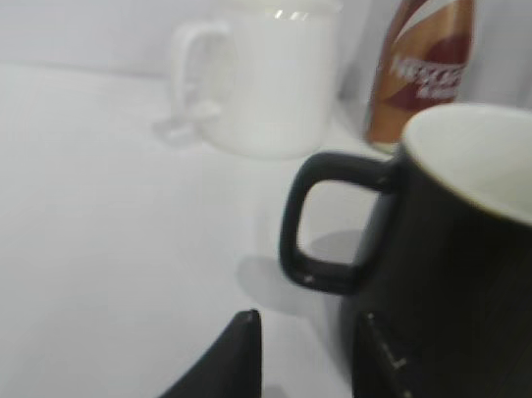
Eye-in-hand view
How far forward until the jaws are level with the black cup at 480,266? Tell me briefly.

Close to 0.8 cm.

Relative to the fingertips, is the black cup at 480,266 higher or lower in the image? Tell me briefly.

In the image, the black cup at 480,266 appears higher than the fingertips.

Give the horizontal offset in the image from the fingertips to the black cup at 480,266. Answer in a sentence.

I'd say 4.2 cm to the right.

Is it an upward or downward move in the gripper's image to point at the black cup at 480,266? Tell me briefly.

Up, toward the black cup at 480,266.

